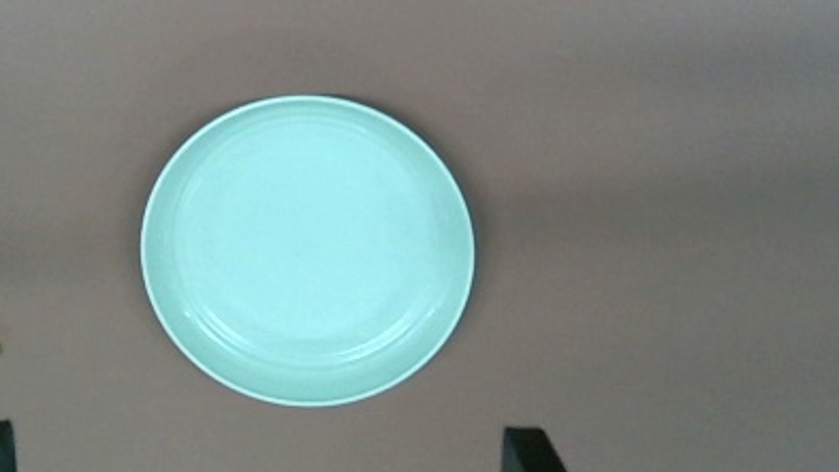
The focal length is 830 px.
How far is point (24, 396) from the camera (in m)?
0.555
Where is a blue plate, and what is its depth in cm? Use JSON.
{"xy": [308, 227], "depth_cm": 51.3}
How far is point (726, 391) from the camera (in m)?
0.533
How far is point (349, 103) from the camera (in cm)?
47.3
